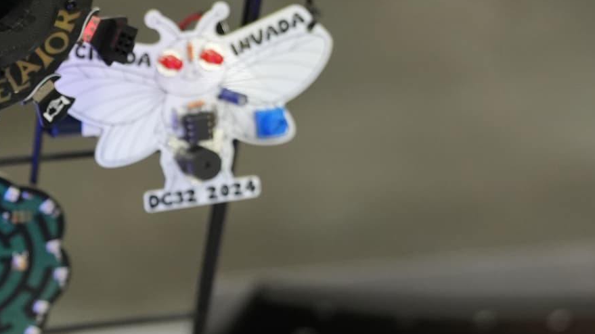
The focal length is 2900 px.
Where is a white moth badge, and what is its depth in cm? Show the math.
Location: (197, 98)
Edge pixels: (87, 135), (330, 51)
Apparent size = √((330 - 87)² + (135 - 51)²) = 257 px
Actual size ≈ 7.1 cm
Distance from the camera = focal length · actual size / apparent size = 2900 · 7.1 / 257 = 80.1 cm
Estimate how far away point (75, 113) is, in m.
0.780
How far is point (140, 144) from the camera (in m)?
0.794
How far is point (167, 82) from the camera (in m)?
0.788
